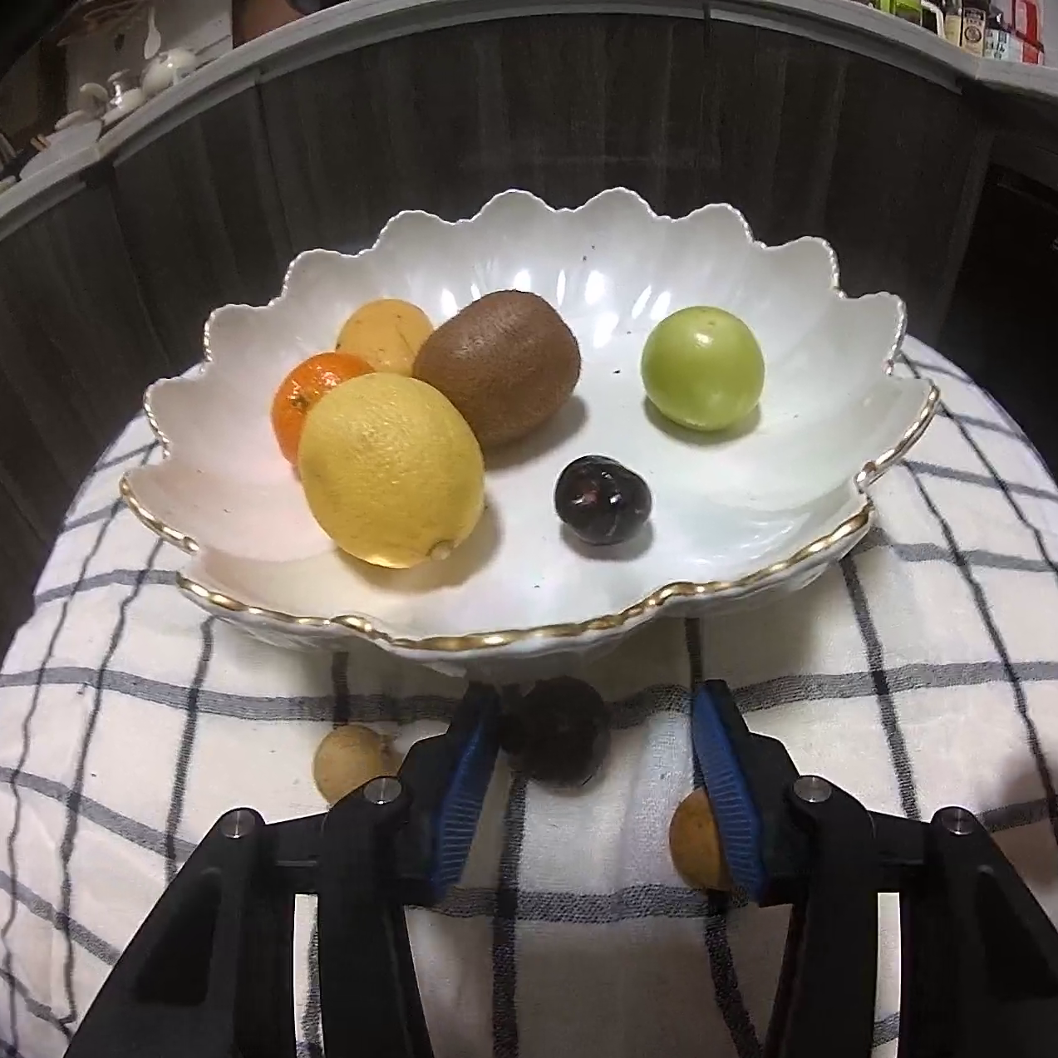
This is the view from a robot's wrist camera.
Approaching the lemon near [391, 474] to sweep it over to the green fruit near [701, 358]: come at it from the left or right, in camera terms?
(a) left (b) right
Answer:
(a) left
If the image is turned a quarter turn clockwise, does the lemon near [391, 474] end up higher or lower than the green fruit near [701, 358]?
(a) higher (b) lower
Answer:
(a) higher
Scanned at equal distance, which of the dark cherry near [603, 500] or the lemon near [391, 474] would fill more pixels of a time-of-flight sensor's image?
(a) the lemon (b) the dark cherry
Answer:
(a) the lemon
